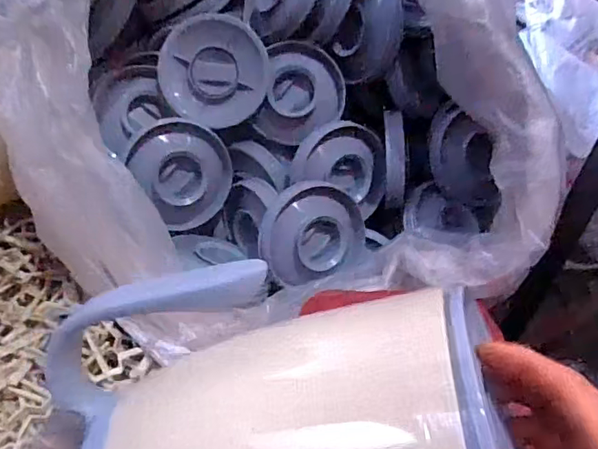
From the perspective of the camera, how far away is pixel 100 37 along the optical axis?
2.376 ft

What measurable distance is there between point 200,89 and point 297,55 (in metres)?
0.133

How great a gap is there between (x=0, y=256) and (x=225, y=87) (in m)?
0.333

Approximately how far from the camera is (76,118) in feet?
1.586

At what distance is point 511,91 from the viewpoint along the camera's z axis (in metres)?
0.536

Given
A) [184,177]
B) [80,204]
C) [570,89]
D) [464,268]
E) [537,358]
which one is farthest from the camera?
[570,89]

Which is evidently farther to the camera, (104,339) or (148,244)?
(104,339)

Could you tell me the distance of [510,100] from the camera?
0.538 meters

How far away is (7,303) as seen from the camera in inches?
24.10

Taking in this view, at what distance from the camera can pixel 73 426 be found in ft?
0.924

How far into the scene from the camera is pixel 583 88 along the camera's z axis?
102.5cm

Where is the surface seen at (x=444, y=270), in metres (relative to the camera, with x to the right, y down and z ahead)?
(0.165, 0.052, 0.610)

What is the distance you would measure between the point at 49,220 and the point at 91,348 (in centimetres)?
15.2

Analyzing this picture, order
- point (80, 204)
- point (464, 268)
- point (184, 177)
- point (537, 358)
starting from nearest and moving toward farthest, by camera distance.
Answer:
1. point (537, 358)
2. point (80, 204)
3. point (464, 268)
4. point (184, 177)

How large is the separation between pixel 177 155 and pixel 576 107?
77.8 centimetres

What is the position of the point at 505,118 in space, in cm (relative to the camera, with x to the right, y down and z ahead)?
(21.0, -10.8, 54.8)

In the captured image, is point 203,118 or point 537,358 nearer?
point 537,358

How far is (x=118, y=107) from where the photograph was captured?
681 mm

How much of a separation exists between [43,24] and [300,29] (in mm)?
322

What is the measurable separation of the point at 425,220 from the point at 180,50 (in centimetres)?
38.2

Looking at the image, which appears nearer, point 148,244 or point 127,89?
point 148,244

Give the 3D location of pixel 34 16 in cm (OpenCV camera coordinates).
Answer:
(-22.8, -18.0, 46.5)

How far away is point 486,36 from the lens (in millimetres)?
534
